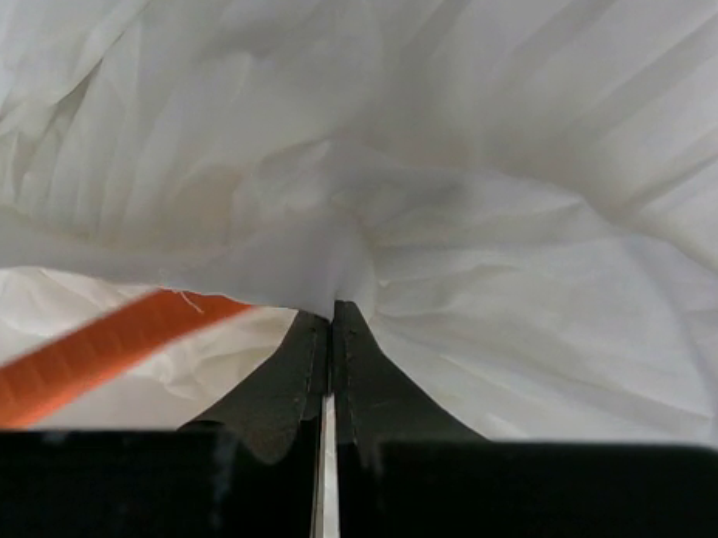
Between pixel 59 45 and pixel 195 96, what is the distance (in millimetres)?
38

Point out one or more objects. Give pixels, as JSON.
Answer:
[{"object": "orange hanger", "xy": [48, 364]}]

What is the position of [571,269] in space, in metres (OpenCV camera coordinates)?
(0.065, 0.000, 0.187)

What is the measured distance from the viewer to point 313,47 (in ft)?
0.538

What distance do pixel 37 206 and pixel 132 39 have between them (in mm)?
56

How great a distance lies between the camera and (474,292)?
18.9 cm

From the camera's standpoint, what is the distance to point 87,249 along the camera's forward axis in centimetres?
17.6

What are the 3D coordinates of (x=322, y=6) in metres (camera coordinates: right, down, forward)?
(-0.010, -0.070, 0.162)

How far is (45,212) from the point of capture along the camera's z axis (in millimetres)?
174

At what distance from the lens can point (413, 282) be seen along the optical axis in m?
0.182

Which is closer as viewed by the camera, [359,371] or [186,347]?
[359,371]

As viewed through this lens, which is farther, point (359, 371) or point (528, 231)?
point (528, 231)

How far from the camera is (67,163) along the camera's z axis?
17.0 cm

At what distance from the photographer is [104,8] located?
0.156 meters

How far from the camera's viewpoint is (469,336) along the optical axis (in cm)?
19.7

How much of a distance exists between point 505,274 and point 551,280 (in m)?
0.015

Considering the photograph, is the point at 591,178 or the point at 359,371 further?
the point at 591,178

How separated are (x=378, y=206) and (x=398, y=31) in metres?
0.047
